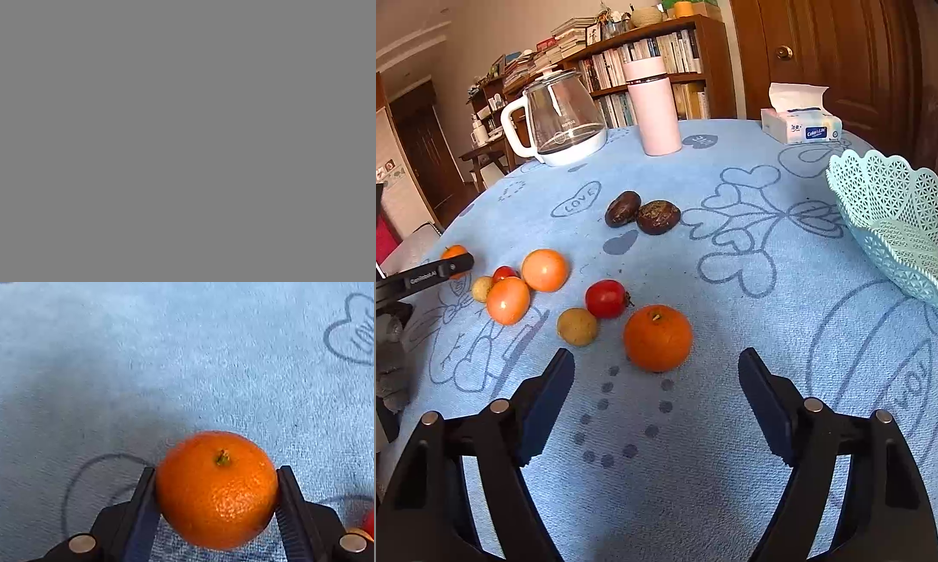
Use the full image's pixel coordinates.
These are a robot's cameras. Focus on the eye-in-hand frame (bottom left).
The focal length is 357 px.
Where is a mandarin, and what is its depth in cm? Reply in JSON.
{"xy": [216, 490], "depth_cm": 9.8}
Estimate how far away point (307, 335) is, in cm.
22.5
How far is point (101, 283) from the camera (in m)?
0.239
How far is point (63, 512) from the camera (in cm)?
13.0
